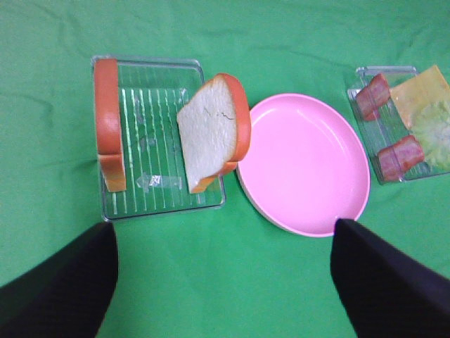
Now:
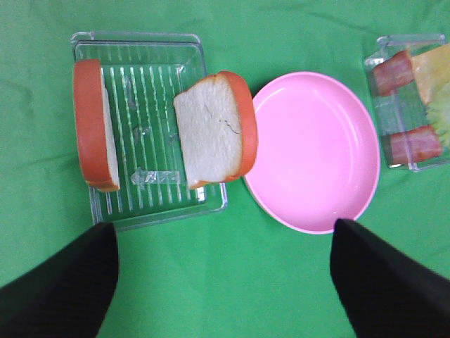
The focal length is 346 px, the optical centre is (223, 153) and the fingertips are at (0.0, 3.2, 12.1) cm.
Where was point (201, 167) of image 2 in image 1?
[201, 166]
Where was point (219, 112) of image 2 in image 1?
[216, 108]
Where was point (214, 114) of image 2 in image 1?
[212, 112]
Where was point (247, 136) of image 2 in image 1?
[241, 121]
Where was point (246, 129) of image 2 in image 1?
[240, 115]
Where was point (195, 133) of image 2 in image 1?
[195, 137]
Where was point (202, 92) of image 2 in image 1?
[202, 97]
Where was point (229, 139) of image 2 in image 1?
[225, 128]
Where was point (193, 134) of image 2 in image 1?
[193, 139]
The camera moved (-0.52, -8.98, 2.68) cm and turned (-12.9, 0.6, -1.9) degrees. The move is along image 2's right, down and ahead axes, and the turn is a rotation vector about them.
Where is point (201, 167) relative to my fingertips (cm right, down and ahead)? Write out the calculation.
In image 1: (201, 166)
Lens distortion: small
With the camera's turn undone = (201, 166) rotated by (12.9, -0.6, 1.9) degrees = (198, 86)
Parallax in y = 86 - 167 = -81 px
Pixels from centre = 86 - 153 = -67 px
Depth = (focal length × move down - pixels from centre × move ahead) / parallax = (346 × (-8.98) - (-67) × 2.68) / (-81) = (-3107.08 - (-179.56)) / (-81) = -2927.52 / (-81) = 36.1 cm
Right of the camera = (x - centre x) × depth / focal length = (201 - 223) × 36.1 / 346 = -2.3 cm
Down from the camera = (y - centre y) × depth / focal length = (167 - 153) × 36.1 / 346 = 1.5 cm
Offset = (right, down, depth) - fingertips = (-2.3, 1.5, 36.1) - (0.0, 3.2, 12.1) = (-2.3, -1.7, 24.0) cm
If I closed now, would that point be between the fingertips? no
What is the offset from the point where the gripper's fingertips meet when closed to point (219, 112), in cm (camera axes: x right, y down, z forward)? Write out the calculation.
In image 1: (216, 108)
Lens distortion: small
With the camera's turn undone = (216, 108) rotated by (12.9, -0.6, 1.9) degrees = (215, 25)
Parallax in y = 25 - 112 = -87 px
Pixels from centre = 25 - 153 = -128 px
Depth = (focal length × move down - pixels from centre × move ahead) / parallax = (346 × (-8.98) - (-128) × 2.68) / (-87) = (-3107.08 - (-343.04)) / (-87) = -2764.04 / (-87) = 31.8 cm
Right of the camera = (x - centre x) × depth / focal length = (219 - 223) × 31.8 / 346 = -0.4 cm
Down from the camera = (y - centre y) × depth / focal length = (112 - 153) × 31.8 / 346 = -3.8 cm
Offset = (right, down, depth) - fingertips = (-0.4, -3.8, 31.8) - (0.0, 3.2, 12.1) = (-0.4, -7.0, 19.7) cm
If I closed now, would that point be between the fingertips? no
